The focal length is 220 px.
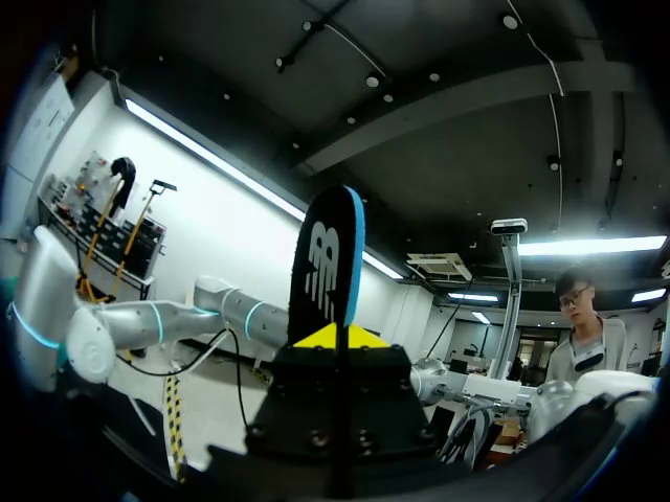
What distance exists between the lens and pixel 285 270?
3398mm

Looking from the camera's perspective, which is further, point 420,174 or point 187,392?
point 420,174

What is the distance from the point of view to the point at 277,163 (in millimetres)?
3086

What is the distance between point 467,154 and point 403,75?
1.191 m

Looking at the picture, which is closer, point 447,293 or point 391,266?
point 391,266

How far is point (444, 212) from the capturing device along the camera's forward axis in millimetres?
3363

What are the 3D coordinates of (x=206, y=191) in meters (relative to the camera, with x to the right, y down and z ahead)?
(-1.922, -0.791, 2.709)

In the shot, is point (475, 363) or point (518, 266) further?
point (475, 363)

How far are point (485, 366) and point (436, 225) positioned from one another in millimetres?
4899

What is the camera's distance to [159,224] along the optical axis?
212.2cm

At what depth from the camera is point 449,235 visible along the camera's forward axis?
12.760ft

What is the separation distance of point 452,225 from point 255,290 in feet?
11.368

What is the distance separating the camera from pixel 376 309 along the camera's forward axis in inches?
185.63

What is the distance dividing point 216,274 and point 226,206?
99.5 cm

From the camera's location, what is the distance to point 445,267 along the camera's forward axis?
3657 mm

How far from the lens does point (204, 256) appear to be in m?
2.652

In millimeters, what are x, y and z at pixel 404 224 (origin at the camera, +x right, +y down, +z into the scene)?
(1274, -435, 4190)

